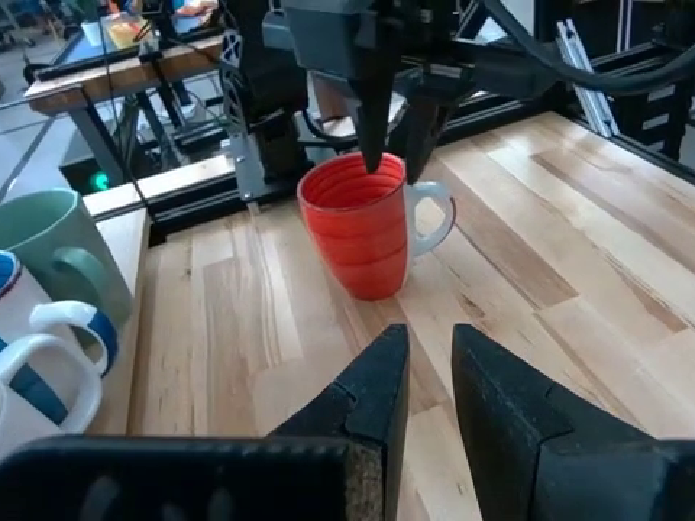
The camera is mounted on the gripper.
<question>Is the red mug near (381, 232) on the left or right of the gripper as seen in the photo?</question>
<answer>left</answer>
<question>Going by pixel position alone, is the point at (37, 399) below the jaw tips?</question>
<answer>Yep.</answer>
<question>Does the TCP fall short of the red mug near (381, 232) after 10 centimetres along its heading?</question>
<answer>Yep.</answer>
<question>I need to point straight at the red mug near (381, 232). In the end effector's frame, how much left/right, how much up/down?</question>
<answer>Left: 1.9 centimetres; down: 4.2 centimetres.</answer>
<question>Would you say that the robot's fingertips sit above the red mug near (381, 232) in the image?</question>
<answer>Nope.</answer>
